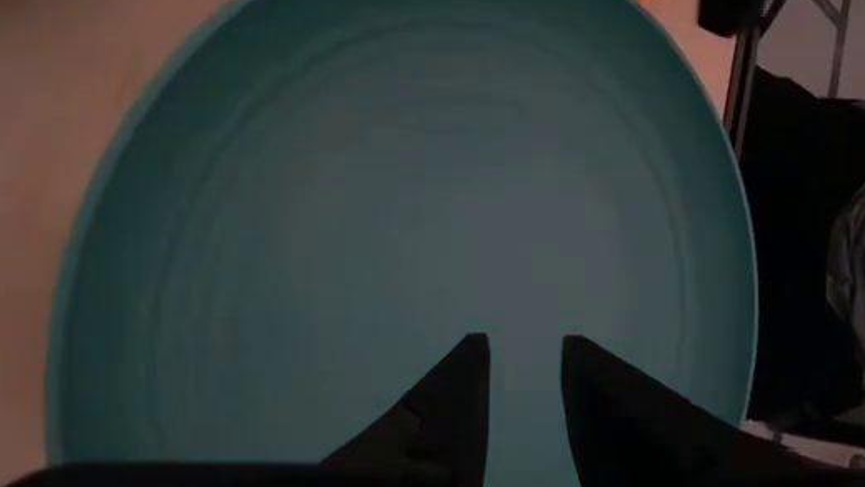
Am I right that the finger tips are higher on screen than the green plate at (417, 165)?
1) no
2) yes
1
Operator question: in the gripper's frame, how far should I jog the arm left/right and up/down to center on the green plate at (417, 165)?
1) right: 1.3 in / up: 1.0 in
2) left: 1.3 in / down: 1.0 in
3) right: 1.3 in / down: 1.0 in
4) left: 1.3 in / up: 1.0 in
4
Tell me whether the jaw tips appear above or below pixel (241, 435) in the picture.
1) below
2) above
2
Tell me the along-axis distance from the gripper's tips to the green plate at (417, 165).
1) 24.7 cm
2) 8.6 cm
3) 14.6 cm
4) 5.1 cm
2
